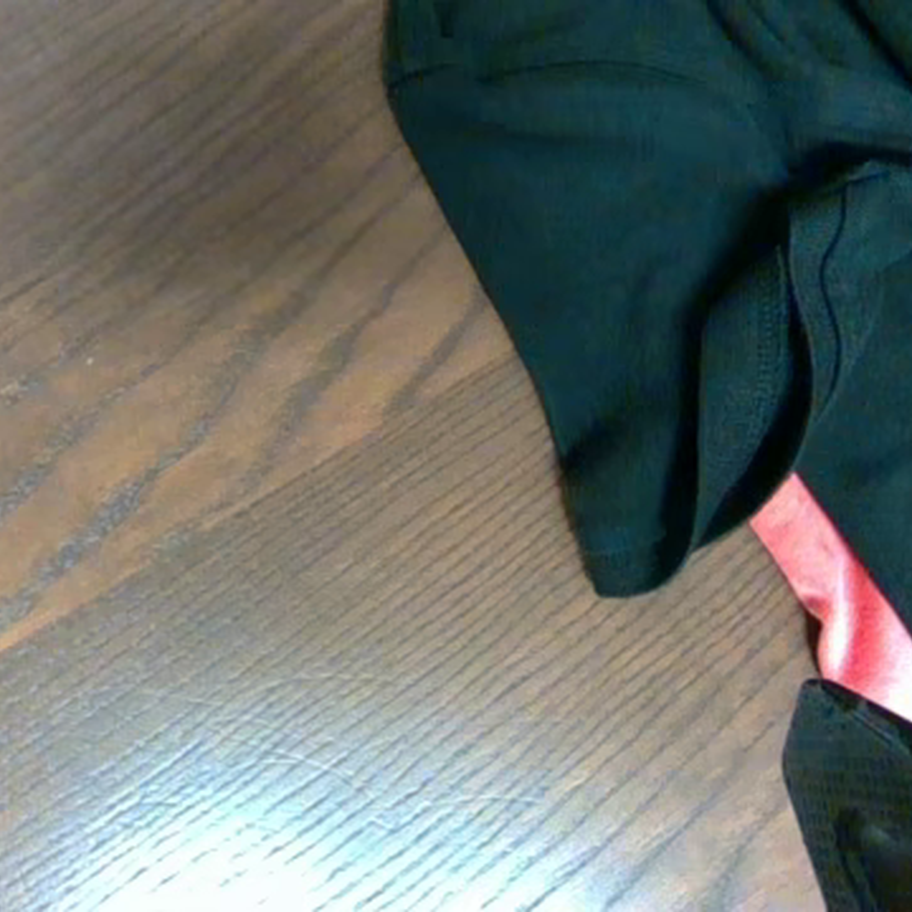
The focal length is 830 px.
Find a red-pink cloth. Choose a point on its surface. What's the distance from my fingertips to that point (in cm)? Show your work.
Where the fingertips would meet: pixel (373, 754), depth ≈ 9.5 cm
Red-pink cloth: pixel (870, 657), depth ≈ 25.0 cm
Ahead = object depth - fingertip depth = 25.0 - 9.5 = 15.5 cm
Right of the fingertips ≈ 15.2 cm
Down from the fingertips ≈ 2.8 cm
Distance = √(ahead² + right² + down²) = √(15.5² + 15.2² + 2.8²) = 21.9 cm
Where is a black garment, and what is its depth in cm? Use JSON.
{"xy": [819, 211], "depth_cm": 23.6}
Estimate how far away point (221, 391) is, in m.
0.244
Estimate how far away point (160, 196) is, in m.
0.247
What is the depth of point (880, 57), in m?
0.270
